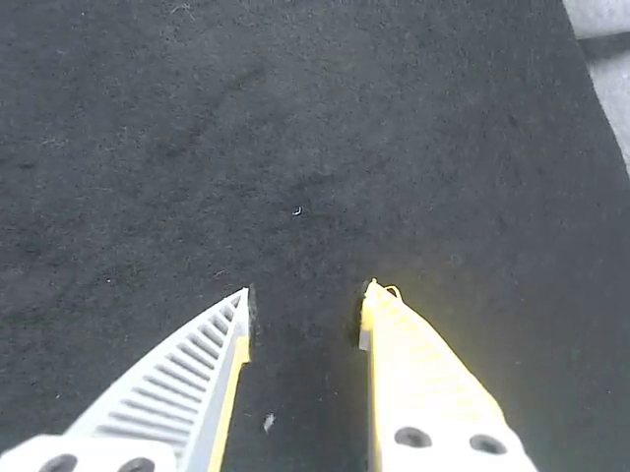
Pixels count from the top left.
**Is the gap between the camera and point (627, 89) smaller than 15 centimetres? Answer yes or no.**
No.

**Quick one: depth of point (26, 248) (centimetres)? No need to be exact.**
18 centimetres from the camera.

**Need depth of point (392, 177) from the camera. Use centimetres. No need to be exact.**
Roughly 23 centimetres.

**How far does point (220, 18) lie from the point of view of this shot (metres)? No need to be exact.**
0.22 metres from the camera.

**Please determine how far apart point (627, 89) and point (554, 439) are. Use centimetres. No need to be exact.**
I'd say 23 centimetres.

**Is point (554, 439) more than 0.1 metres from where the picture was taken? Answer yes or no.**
Yes.

